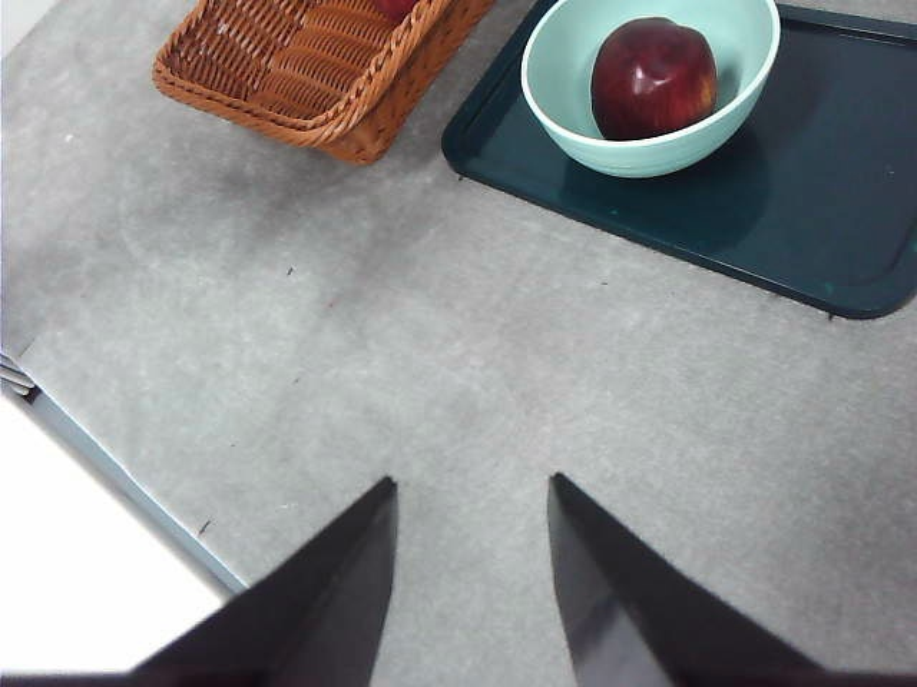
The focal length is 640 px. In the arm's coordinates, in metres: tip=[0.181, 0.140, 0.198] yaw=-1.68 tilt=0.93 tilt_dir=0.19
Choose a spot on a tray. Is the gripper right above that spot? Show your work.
Tray: at (804, 188)
Where the gripper would land: (623, 610)
Error right in the image ≈ 0.108 m
Error up in the image ≈ 0.186 m
Image right, in the arm's axes = (cos(yaw), sin(yaw)) = (cos(-1.68), sin(-1.68)) = (-0.109, -0.994)
Image up, in the arm's axes = (-sin(yaw), cos(yaw)) = (0.994, -0.109)
Move = error right · image right + error up · image up = 0.108 · (-0.109, -0.994) + 0.186 · (0.994, -0.109) = (0.173, -0.128) m
New position = tip + move = (0.181, 0.140) + (0.173, -0.128) = (0.354, 0.012) m
Length of the move = √(0.173² + (-0.128)²) = 0.215 m
Lined up (within 0.02 m)? 0.215 ≥ 0.02, so no
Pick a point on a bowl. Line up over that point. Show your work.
Bowl: at (572, 109)
Where the gripper would land: (623, 610)
Error right in the image ≈ 0.005 m (as if seen from straight overhead; perspective puts the point's pixel left of the landing spot)
Error up in the image ≈ 0.251 m
Image right, in the arm's axes = (cos(yaw), sin(yaw)) = (cos(-1.68), sin(-1.68)) = (-0.109, -0.994)
Image up, in the arm's axes = (-sin(yaw), cos(yaw)) = (0.994, -0.109)
Move = error right · image right + error up · image up = 0.005 · (-0.109, -0.994) + 0.251 · (0.994, -0.109) = (0.249, -0.032) m
New position = tip + move = (0.181, 0.140) + (0.249, -0.032) = (0.430, 0.108) m
Length of the move = √(0.249² + (-0.032)²) = 0.251 m
Lined up already (within 0.02 m)? 0.251 ≥ 0.02, so no
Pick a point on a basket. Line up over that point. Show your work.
Basket: at (308, 73)
Where the gripper would land: (623, 610)
Error right in the image ≈ -0.180 m
Error up in the image ≈ 0.360 m
Image right, in the arm's axes = (cos(yaw), sin(yaw)) = (cos(-1.68), sin(-1.68)) = (-0.109, -0.994)
Image up, in the arm's axes = (-sin(yaw), cos(yaw)) = (0.994, -0.109)
Move = error right · image right + error up · image up = -0.180 · (-0.109, -0.994) + 0.360 · (0.994, -0.109) = (0.377, 0.140) m
New position = tip + move = (0.181, 0.140) + (0.377, 0.140) = (0.558, 0.280) m
Length of the move = √(0.377² + 0.140²) = 0.402 m
Lined up already (within 0.02 m)? 0.402 ≥ 0.02, so no
